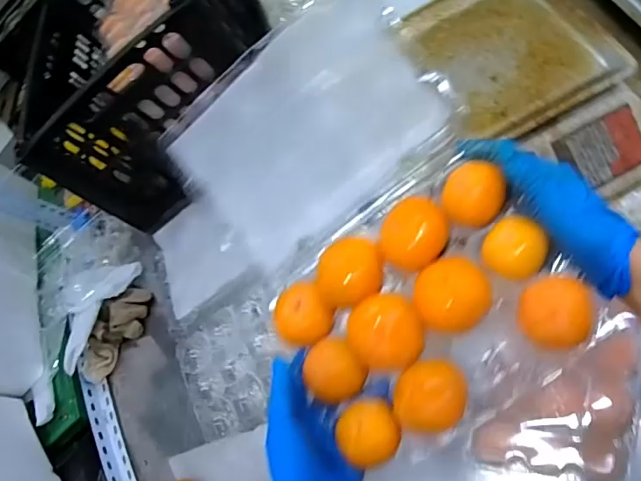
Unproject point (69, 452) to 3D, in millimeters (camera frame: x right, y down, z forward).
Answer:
(-436, 304, 759)

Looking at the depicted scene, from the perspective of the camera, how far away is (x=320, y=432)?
1.249 ft

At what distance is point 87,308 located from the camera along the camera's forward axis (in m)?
0.83

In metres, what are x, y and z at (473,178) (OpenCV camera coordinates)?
(0.105, -0.045, 0.364)

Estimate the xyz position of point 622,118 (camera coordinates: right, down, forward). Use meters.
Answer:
(0.314, -0.145, 0.504)

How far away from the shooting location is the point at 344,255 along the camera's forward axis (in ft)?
1.31

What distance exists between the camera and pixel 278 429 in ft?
1.16

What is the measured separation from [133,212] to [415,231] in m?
0.69

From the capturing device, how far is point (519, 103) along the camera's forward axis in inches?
20.90

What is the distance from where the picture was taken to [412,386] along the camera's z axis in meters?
0.35

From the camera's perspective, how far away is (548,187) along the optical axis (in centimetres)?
32.2

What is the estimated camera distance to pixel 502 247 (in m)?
0.35

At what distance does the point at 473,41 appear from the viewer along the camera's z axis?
59.3 cm
